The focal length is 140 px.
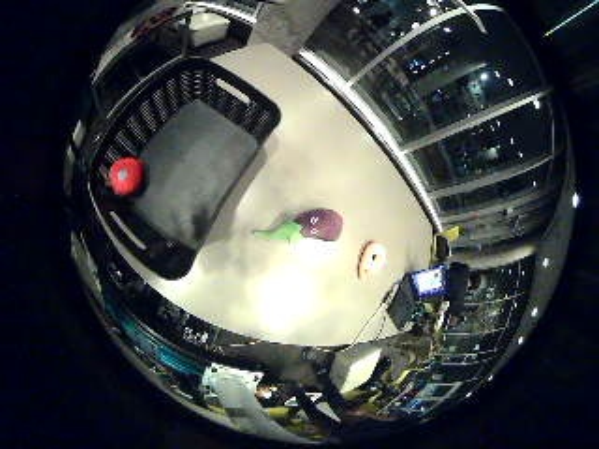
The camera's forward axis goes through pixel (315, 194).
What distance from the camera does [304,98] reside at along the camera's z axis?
50.8 cm

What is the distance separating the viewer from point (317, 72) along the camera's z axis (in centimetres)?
128.7

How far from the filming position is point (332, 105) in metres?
0.60

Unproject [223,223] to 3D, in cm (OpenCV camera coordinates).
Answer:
(-21.1, 8.0, 27.4)

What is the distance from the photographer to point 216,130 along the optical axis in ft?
0.98

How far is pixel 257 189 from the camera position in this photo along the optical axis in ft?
1.10

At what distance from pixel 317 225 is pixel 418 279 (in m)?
0.78

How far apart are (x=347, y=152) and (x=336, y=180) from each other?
0.15 metres

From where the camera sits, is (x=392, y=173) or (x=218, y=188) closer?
(x=218, y=188)

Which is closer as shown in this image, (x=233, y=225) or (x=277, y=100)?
(x=233, y=225)

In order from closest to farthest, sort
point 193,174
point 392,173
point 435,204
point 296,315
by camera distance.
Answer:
point 193,174 → point 296,315 → point 392,173 → point 435,204

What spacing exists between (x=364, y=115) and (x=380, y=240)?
1475mm

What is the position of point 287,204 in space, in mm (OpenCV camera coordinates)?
(-81, 46, 373)

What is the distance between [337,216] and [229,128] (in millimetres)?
377

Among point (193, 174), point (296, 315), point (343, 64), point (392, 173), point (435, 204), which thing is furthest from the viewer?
point (435, 204)

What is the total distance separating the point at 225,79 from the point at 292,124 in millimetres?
255

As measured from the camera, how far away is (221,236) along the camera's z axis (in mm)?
265

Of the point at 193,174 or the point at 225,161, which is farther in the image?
the point at 225,161

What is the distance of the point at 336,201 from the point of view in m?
0.47

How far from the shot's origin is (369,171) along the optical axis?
0.63m

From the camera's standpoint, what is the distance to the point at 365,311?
432mm

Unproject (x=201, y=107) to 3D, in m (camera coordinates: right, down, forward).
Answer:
(-0.321, -0.222, 0.279)

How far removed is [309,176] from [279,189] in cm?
10.8
